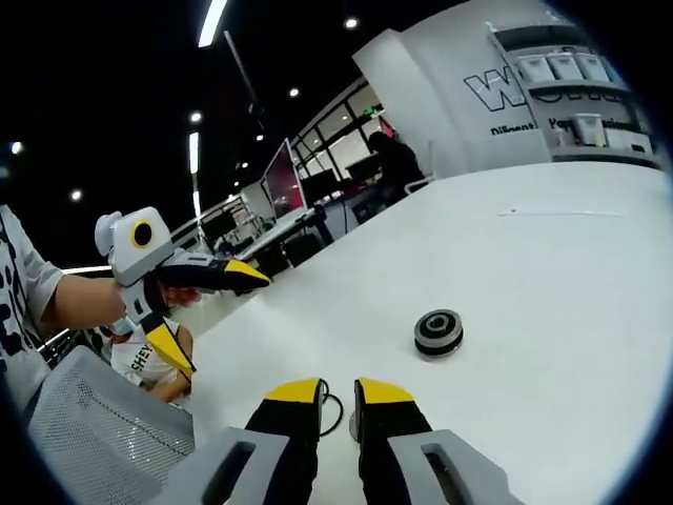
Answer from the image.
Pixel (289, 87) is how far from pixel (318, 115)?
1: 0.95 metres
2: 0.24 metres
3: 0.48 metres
1: 0.95 metres
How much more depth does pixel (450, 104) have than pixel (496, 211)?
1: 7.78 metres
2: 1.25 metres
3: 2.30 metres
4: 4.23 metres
2: 1.25 metres
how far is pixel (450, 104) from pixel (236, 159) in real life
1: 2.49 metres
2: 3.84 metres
2: 3.84 metres
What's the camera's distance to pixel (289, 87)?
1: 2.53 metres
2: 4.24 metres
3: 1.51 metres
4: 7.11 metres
1: 2.53 metres
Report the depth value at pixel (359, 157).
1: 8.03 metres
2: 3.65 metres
2: 3.65 metres
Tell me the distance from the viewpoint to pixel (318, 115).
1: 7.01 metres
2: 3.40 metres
2: 3.40 metres
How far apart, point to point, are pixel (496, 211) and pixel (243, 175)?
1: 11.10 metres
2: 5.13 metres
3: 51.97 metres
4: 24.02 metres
2: 5.13 metres
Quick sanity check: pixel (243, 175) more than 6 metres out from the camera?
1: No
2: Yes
1: No
